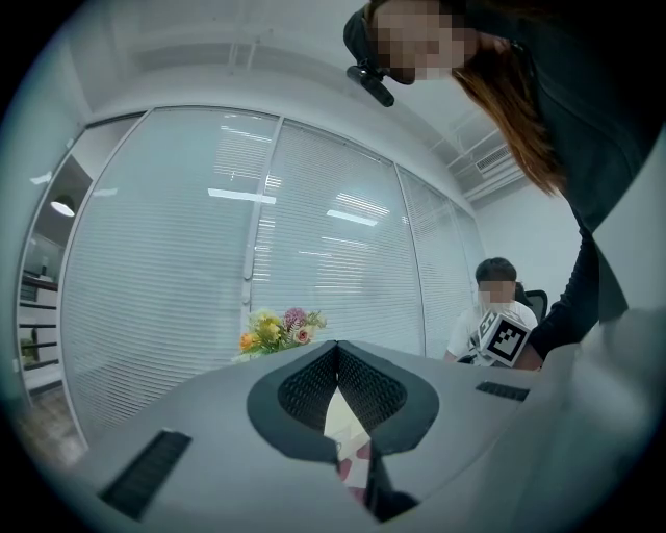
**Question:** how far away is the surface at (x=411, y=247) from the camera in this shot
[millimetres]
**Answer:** The surface at (x=411, y=247) sits about 1083 millimetres away.

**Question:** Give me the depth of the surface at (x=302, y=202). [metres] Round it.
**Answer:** Estimated at 0.79 metres.

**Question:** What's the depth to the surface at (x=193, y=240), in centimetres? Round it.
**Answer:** The depth is 53 centimetres.

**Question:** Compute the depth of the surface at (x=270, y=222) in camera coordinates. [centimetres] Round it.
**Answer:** 69 centimetres from the camera.

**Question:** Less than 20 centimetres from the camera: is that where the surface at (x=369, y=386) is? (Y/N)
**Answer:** Y

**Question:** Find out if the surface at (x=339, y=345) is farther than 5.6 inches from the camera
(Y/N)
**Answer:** N

